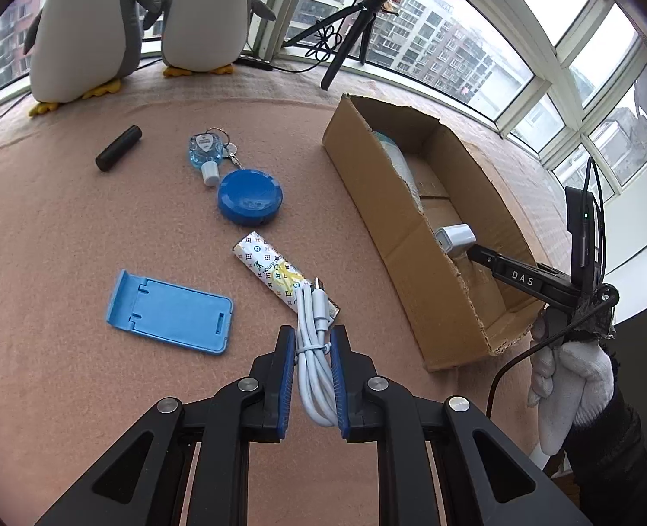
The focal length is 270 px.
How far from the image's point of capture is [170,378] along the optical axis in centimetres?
12.2

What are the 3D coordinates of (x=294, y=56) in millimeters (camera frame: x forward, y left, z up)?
(367, 46, 367)

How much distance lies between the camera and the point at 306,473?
0.123 m

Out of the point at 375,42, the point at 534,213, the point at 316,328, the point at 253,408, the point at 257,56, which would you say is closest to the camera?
the point at 253,408

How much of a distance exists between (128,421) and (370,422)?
0.442 ft

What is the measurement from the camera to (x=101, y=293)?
0.407ft

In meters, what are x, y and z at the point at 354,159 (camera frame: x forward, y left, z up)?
(0.220, -0.027, 0.090)

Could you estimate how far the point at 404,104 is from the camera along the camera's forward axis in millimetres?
450

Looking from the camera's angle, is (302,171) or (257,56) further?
(257,56)

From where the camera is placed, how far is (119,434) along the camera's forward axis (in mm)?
92

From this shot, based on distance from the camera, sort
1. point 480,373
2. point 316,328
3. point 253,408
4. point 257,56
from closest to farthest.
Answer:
point 253,408 < point 316,328 < point 480,373 < point 257,56

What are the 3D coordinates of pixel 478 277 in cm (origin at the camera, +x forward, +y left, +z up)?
(25.4, -16.8, -1.5)

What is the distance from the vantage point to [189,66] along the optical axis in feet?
0.816

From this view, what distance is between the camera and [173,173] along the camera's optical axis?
0.183 metres

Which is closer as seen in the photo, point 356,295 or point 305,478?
point 305,478

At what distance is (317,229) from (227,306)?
9.5cm

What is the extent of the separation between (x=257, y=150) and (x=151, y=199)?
0.109 metres

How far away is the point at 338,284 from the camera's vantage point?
7.57 inches

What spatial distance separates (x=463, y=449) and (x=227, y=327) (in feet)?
0.439

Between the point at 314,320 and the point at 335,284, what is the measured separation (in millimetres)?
80

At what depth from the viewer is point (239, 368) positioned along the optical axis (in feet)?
0.462

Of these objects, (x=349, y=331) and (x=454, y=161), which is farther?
(x=454, y=161)

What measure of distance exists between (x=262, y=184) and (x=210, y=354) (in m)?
0.127
